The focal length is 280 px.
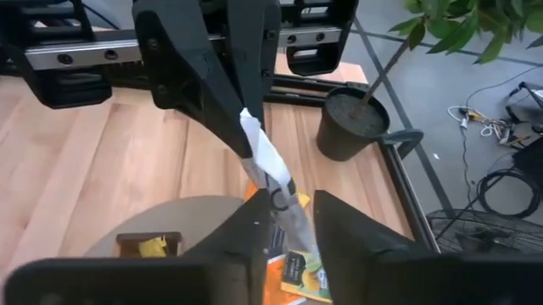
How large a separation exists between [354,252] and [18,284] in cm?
6.5

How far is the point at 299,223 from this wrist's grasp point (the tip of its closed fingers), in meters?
0.021

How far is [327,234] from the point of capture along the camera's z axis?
0.090 m

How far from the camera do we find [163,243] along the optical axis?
0.282 m

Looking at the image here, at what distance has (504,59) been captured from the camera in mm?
3030

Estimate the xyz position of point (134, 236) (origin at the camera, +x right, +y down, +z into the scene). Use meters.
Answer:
(-0.152, 0.093, 0.308)

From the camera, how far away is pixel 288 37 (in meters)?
0.172

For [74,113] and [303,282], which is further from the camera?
[74,113]

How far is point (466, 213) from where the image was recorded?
3.498ft

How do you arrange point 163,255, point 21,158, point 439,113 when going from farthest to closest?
point 439,113 → point 21,158 → point 163,255

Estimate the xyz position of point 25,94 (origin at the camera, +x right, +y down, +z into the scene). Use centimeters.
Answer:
(-41.7, -10.3, 46.6)

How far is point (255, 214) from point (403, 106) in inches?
91.56

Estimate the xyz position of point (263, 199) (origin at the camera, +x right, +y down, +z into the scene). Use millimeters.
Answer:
(-2, 15, 93)

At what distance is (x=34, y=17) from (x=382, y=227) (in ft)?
0.542

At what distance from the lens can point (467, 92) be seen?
2.449 metres

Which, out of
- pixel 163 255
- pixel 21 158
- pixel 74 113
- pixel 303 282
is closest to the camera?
pixel 163 255

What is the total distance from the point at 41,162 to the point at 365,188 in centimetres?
52.6

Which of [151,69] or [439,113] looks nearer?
[151,69]

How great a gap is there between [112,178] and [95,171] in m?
0.028

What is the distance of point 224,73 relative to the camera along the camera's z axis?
118mm

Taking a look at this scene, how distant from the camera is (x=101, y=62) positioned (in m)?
0.137

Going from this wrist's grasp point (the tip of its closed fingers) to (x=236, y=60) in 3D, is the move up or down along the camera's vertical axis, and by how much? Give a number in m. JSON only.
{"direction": "up", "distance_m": 0.061}

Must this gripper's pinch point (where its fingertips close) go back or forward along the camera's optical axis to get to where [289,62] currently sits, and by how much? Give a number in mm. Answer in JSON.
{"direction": "forward", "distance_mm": 86}

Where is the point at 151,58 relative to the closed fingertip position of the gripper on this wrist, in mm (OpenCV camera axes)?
(-67, -64, 22)

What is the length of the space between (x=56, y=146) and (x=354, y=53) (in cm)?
246.6

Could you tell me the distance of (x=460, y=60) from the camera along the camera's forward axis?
2.796 metres

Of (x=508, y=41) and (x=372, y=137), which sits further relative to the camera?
(x=372, y=137)
